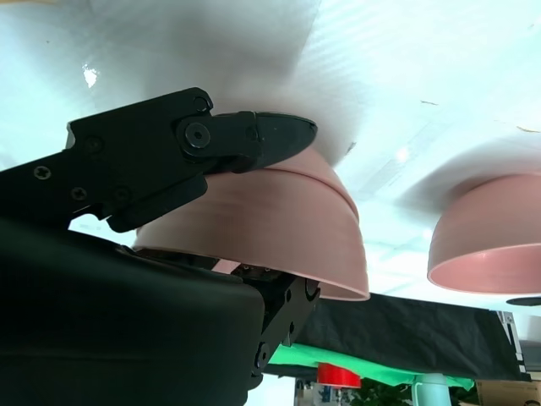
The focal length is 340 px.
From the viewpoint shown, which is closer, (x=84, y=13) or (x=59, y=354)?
(x=59, y=354)

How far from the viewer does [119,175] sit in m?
0.076

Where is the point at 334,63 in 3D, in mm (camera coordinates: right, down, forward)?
(29, -66, 156)

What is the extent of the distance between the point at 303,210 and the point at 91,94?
0.470 feet

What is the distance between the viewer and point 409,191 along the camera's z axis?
0.854 ft

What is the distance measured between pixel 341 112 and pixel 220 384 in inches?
5.99

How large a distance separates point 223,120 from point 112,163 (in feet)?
0.114

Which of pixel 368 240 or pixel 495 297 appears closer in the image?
pixel 368 240

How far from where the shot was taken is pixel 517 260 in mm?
240

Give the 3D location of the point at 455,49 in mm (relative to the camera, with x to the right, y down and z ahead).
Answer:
(80, -68, 144)

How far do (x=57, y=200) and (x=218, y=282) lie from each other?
3.9 cm

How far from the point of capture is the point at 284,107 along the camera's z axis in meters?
0.185

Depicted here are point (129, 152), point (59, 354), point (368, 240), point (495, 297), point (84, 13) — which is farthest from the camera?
point (495, 297)

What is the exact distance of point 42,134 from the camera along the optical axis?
0.222 metres

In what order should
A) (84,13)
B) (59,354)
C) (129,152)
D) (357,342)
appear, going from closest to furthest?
(59,354), (129,152), (84,13), (357,342)

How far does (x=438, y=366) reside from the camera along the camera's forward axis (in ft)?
2.374

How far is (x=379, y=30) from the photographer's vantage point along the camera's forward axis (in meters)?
0.139

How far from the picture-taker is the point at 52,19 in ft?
0.473

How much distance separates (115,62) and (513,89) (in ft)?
0.643

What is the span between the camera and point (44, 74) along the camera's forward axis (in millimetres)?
173

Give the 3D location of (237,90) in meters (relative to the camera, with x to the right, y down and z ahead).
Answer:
(-0.018, -0.060, 0.176)

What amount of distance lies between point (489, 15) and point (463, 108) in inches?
2.12

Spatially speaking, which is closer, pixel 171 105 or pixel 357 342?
pixel 171 105
